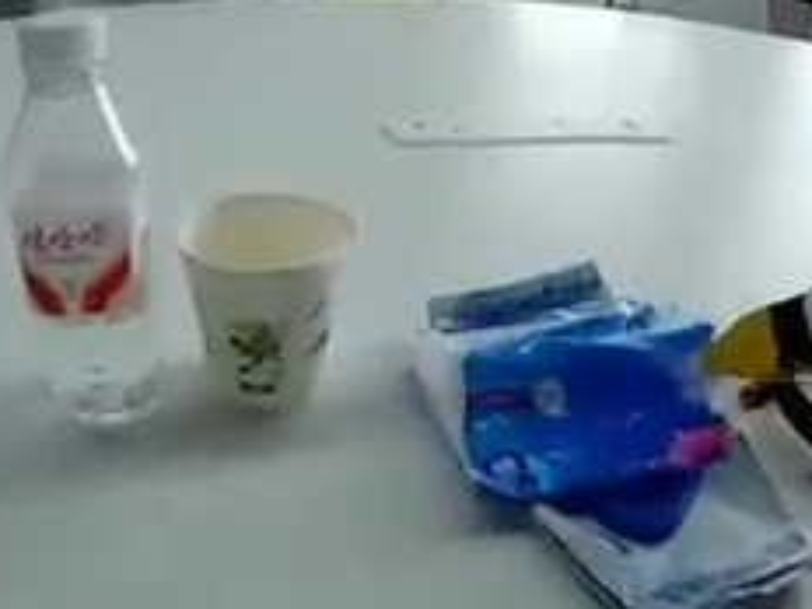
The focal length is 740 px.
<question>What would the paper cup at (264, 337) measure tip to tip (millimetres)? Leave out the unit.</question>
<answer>92</answer>
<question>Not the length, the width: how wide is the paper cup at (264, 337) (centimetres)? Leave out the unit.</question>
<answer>6.0</answer>
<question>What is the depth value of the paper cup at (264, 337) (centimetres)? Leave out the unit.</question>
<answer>29.9</answer>
